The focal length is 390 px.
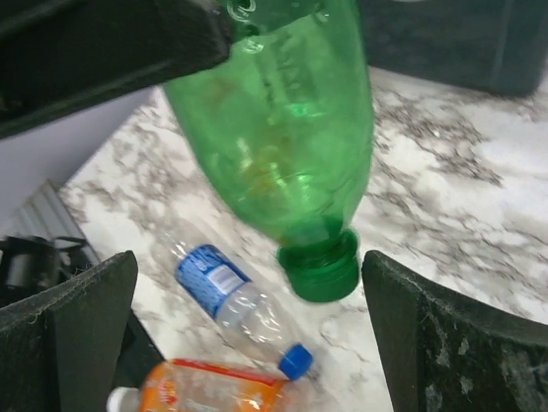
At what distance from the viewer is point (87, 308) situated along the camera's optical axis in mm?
108

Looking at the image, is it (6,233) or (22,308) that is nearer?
(22,308)

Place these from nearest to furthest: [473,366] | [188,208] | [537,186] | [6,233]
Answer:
[473,366], [537,186], [188,208], [6,233]

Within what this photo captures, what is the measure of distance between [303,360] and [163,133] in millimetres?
430

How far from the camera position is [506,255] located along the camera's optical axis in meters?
0.357

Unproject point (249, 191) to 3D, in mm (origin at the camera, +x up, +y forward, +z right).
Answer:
(4, 113, -7)

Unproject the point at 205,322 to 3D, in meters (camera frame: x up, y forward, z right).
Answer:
(-0.134, 0.443, -0.079)

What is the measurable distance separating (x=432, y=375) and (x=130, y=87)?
100 millimetres

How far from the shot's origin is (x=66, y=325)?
0.096m

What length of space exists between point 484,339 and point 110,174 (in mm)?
647

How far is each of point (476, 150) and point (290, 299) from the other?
0.829ft

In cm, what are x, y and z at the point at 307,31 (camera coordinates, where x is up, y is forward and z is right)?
(4.6, 10.3, 0.9)

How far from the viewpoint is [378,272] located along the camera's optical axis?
5.04 inches

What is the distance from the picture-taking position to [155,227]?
53.8cm

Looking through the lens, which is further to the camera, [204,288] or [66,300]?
[204,288]

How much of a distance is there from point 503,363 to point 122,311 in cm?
11.6

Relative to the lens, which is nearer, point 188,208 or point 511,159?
point 511,159

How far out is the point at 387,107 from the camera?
480 millimetres

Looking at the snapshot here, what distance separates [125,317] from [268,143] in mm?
83

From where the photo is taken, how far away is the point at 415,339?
0.319ft

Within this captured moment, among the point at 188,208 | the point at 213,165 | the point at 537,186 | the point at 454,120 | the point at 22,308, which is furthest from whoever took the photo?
the point at 188,208

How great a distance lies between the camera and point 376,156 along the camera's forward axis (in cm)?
45.5

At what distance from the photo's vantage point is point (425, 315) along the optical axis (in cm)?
9.1
